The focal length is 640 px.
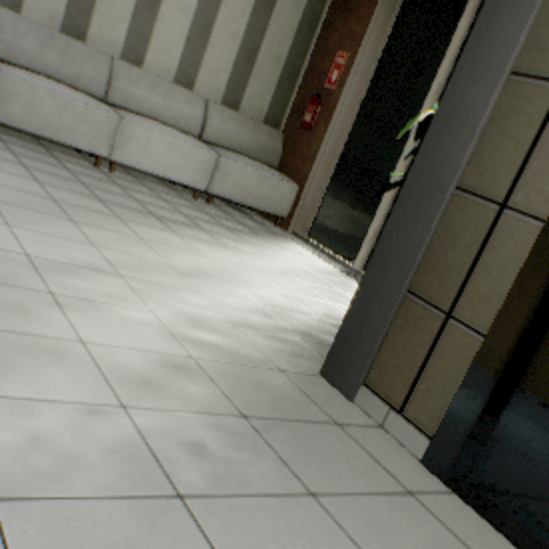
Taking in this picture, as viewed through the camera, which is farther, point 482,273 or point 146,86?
point 146,86

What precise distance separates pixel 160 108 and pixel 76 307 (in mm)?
5351

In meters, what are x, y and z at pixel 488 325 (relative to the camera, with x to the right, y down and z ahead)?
(0.88, 0.22, 2.58)

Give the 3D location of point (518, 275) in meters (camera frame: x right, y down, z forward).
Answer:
(0.96, 0.02, 2.49)

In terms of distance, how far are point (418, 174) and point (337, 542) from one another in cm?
183

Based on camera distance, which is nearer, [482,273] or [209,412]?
[209,412]

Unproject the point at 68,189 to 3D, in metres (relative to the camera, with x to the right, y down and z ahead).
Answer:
(-1.65, -0.63, 5.39)

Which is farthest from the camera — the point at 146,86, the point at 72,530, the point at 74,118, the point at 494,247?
the point at 146,86

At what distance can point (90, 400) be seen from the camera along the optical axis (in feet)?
6.90

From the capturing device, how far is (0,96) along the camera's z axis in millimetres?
6410

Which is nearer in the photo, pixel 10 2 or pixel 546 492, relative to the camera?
pixel 546 492

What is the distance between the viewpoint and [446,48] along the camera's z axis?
7.16 m

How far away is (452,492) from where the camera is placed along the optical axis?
2478 millimetres

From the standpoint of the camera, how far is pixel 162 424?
213 cm

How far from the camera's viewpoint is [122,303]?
319 cm

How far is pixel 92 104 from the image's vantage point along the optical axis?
22.5ft

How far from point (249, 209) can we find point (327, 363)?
6014 mm

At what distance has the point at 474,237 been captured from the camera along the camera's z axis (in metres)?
2.74

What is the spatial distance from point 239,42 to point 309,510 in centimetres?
730

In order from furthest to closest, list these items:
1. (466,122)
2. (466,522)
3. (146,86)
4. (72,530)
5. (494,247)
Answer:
1. (146,86)
2. (466,122)
3. (494,247)
4. (466,522)
5. (72,530)

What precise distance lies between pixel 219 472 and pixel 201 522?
30 centimetres

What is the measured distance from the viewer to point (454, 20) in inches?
282

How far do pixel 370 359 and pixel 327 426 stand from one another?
50 centimetres
